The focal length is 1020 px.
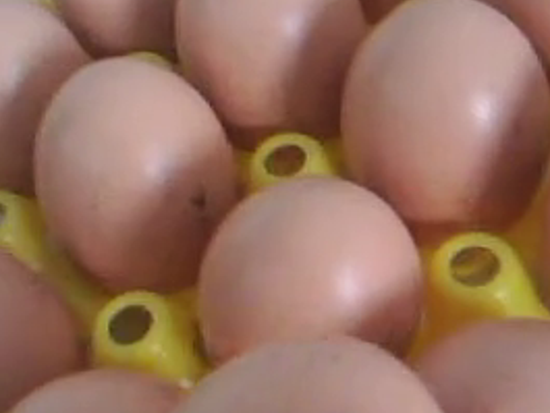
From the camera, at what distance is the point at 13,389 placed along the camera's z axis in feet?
0.670

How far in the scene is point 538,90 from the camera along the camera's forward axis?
21.7 cm

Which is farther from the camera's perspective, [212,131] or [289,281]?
[212,131]

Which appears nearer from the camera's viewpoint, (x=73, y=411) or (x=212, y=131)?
(x=73, y=411)

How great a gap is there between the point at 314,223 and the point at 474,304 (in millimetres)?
36

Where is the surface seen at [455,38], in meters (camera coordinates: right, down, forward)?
(0.037, -0.034, 0.210)

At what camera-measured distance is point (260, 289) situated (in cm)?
18.9

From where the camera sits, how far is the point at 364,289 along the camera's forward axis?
19.2 cm

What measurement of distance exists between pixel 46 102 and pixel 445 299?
105 millimetres

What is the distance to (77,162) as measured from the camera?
215 millimetres

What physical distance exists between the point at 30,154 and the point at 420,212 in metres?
0.093

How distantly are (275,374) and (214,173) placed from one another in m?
0.112

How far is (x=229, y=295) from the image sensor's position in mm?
192

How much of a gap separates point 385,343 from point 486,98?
55 mm

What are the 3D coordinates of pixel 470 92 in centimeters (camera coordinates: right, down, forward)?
(3.9, -2.3, 20.8)

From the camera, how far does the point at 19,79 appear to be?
240 mm

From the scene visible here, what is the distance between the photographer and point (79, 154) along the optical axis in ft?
0.704

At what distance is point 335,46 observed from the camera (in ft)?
0.773

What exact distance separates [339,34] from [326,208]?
56mm

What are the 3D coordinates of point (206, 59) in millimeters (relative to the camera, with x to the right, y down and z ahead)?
(-15, -33, 230)
